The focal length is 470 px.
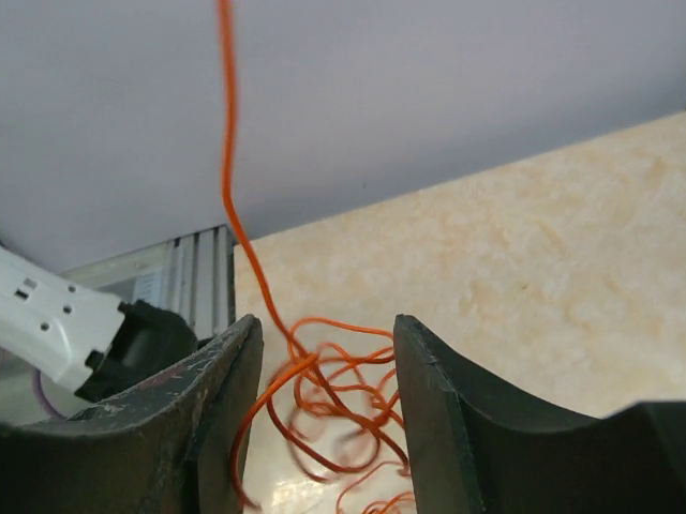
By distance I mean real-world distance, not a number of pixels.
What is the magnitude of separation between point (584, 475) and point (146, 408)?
0.211ft

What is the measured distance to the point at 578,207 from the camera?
552mm

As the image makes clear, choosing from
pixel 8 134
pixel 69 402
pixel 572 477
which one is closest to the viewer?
pixel 572 477

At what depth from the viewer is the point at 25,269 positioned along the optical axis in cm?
32.5

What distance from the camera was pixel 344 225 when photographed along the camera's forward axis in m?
0.623

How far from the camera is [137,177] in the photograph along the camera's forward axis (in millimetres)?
603

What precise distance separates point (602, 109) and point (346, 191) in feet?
1.282

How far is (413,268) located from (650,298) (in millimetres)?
237

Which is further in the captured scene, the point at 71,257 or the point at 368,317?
the point at 71,257

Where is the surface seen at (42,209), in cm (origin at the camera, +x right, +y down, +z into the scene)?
(-39.7, -6.3, 60.5)

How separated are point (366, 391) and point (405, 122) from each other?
0.365m

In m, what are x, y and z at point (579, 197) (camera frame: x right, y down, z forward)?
(0.288, -0.072, 0.563)

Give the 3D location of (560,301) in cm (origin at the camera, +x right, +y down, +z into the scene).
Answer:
(21.8, 4.5, 46.3)

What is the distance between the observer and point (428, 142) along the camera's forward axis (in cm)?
65.1

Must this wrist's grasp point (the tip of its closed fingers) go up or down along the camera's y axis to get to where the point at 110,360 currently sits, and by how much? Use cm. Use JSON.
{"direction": "down", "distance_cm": 5.4}

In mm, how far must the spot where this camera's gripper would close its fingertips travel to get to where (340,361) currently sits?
333

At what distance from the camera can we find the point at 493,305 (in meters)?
0.478

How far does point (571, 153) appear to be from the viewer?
0.627m

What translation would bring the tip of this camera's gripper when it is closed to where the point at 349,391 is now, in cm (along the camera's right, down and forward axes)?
(1.1, 10.8, 29.6)

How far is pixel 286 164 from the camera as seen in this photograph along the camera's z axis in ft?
2.072

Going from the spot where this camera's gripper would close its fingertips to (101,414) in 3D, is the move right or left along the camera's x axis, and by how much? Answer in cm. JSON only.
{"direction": "left", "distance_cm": 3.3}

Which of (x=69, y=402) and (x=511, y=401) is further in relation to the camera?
(x=69, y=402)

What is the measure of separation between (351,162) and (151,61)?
0.275 meters

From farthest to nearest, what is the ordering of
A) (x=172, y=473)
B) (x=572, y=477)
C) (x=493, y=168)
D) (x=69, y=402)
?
(x=493, y=168) > (x=69, y=402) > (x=172, y=473) > (x=572, y=477)

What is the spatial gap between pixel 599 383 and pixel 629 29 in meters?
0.478

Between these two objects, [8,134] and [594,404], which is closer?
[594,404]

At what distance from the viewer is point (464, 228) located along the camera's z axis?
56.8cm
